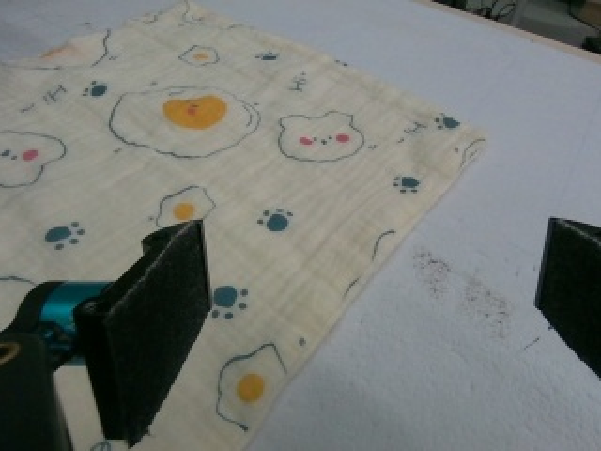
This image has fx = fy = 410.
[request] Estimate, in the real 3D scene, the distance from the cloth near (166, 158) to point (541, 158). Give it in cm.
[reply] approx. 22.3 cm
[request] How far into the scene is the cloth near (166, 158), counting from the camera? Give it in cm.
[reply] approx. 22.9 cm
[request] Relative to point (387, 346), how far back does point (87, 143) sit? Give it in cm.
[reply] approx. 7.6 cm
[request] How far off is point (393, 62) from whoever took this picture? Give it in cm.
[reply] approx. 31.2 cm
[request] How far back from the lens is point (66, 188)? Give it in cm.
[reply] approx. 21.1 cm
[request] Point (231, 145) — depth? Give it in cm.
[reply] approx. 23.8 cm
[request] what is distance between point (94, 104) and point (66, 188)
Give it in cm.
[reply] approx. 7.6 cm
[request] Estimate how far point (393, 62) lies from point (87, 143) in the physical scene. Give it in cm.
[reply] approx. 22.1 cm
